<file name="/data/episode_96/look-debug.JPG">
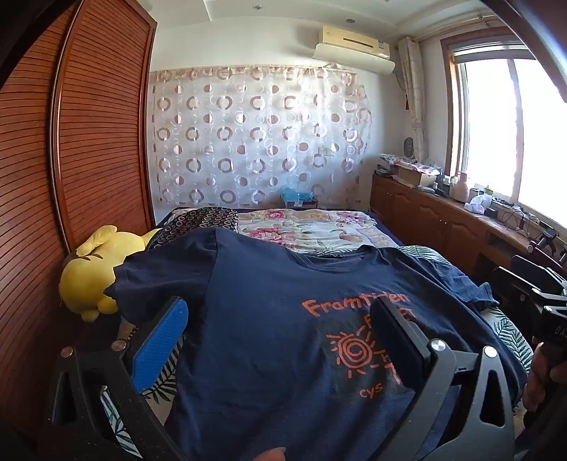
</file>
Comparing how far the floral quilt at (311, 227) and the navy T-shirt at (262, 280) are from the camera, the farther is the floral quilt.
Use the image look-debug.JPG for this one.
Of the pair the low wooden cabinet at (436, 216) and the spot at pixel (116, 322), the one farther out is the low wooden cabinet at (436, 216).
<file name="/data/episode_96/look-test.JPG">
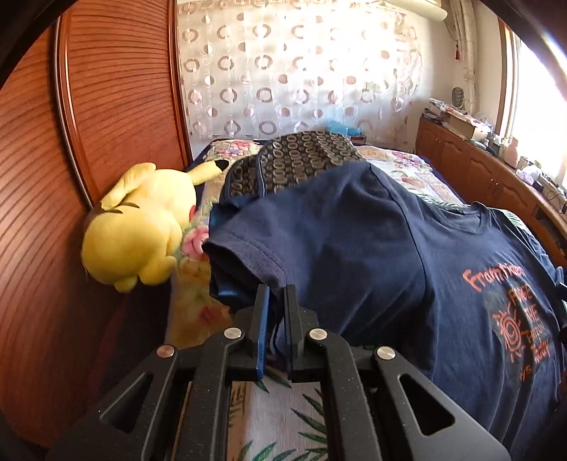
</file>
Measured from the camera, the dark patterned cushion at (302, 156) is 1 foot away.
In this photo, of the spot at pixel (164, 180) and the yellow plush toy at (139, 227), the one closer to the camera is the yellow plush toy at (139, 227).
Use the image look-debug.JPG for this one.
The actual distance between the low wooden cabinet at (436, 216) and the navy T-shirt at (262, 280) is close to 5 feet.
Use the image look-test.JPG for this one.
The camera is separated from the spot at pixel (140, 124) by 2 feet.
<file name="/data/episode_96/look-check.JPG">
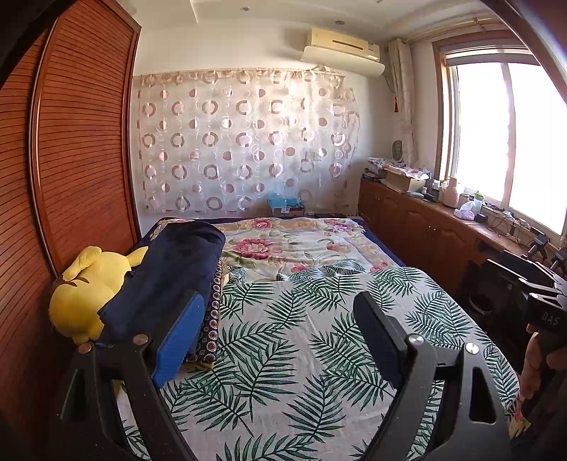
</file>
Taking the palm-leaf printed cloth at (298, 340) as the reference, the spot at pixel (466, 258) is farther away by 2 feet.
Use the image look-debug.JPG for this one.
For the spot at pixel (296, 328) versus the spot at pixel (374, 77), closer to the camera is the spot at pixel (296, 328).
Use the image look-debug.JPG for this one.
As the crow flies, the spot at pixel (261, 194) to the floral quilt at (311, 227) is 3 feet.
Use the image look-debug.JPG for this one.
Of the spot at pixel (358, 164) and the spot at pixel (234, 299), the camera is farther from the spot at pixel (358, 164).
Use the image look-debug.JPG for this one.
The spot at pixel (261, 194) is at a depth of 7 feet.
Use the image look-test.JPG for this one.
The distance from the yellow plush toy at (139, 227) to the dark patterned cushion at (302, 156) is 1 foot.
